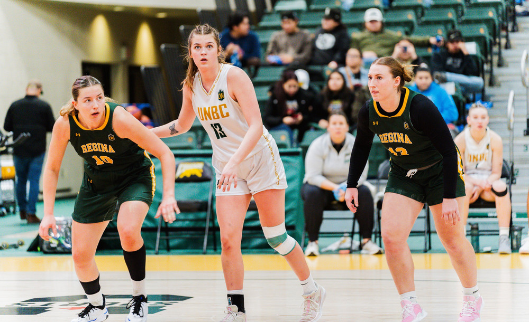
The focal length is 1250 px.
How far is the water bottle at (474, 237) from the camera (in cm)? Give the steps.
Endpoints: (473, 222), (475, 252)
True size ≈ 29.4 cm
Size in the image = sqrt((475 - 473)^2 + (252 - 222)^2) = 30 px
Depth = focal length * true size / size in the image = 1250 * 29.4 / 30 = 1225.0 cm
